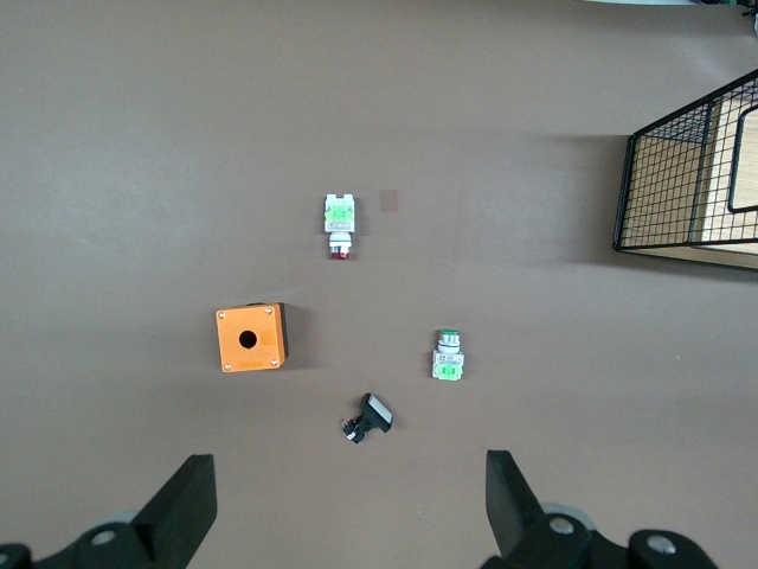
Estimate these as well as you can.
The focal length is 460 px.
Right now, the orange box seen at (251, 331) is 427 mm from the gripper tips.
